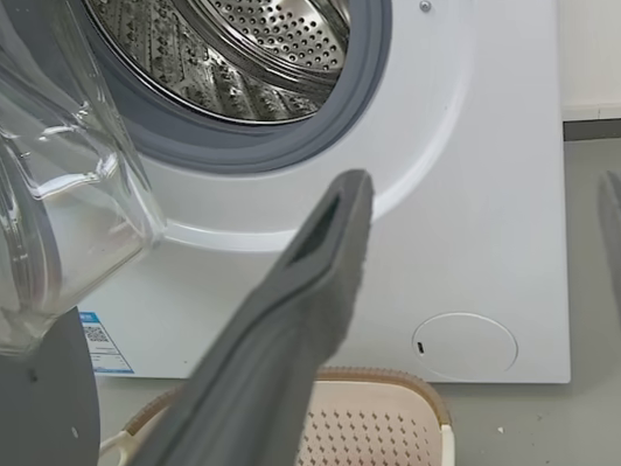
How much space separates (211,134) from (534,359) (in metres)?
0.407

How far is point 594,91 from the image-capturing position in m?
0.947

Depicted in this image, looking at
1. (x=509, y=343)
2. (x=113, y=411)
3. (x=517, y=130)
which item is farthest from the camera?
(x=113, y=411)

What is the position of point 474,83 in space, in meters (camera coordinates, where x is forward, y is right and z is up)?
(0.430, 0.124, 0.117)

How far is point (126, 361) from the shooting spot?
0.815 meters

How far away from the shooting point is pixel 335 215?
0.336 ft

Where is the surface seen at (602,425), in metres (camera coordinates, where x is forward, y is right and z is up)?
(0.598, 0.312, -0.215)

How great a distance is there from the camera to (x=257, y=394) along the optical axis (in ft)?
0.256

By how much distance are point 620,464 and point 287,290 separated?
2.013 feet

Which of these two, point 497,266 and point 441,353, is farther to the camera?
point 441,353

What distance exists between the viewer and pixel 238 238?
63.0 centimetres

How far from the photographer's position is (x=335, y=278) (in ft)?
0.303

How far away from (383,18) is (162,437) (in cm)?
42.4

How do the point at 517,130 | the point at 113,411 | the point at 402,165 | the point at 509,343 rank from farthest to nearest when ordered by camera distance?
the point at 113,411
the point at 509,343
the point at 402,165
the point at 517,130

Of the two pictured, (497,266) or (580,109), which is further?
(580,109)

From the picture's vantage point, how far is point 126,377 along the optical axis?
873 millimetres

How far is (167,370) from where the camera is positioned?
79.8 cm

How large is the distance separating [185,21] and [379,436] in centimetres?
62.3

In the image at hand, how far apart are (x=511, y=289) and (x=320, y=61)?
0.503m

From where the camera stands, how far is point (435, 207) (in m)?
0.517

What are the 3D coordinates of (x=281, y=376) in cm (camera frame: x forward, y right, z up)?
(8.2, -0.3, -1.8)

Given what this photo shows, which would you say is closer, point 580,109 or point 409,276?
point 409,276

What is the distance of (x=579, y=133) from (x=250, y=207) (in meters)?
0.718
